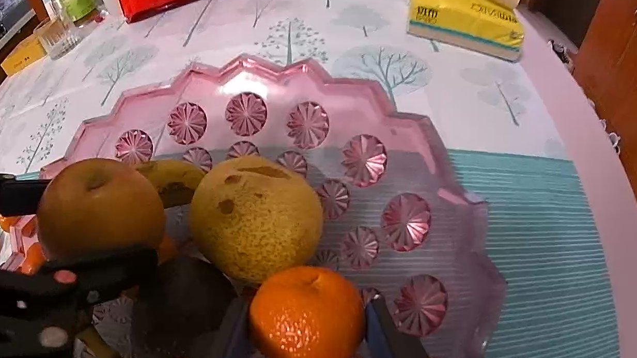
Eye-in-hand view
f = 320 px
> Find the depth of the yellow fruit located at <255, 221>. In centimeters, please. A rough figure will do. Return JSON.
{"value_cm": 13}
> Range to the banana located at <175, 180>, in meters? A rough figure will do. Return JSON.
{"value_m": 0.18}
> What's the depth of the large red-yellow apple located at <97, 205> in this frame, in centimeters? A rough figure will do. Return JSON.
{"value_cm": 11}
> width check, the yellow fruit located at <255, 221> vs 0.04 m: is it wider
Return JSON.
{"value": true}
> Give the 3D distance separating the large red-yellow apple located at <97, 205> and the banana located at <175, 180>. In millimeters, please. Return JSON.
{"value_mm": 73}
